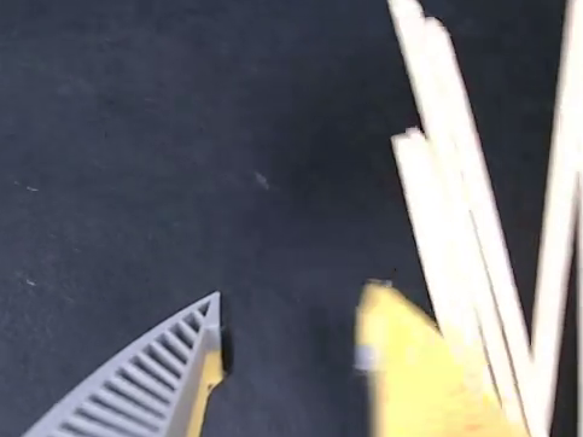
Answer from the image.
1. What's the camera depth reading for point (325,167) (cm)? Format: JSON
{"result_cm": 15.9}
2. Say the depth of point (437,292). Answer in cm. Format: JSON
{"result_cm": 16.6}
3. What's the camera's distance to point (476,102) (cm)? Format: JSON
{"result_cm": 15.6}
4. What distance is point (488,128) from the camera at (cm)? Format: JSON
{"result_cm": 15.8}
5. Estimate the real-world distance between point (310,248) and point (476,102). Answer in cm. Format: JSON
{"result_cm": 6.2}
6. Estimate the distance that separates point (83,191) and point (325,167). Answer in cm. Format: JSON
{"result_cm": 7.1}
7. Guess how far point (83,191) is from the lens. Answer in cm. Format: JSON
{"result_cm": 15.9}
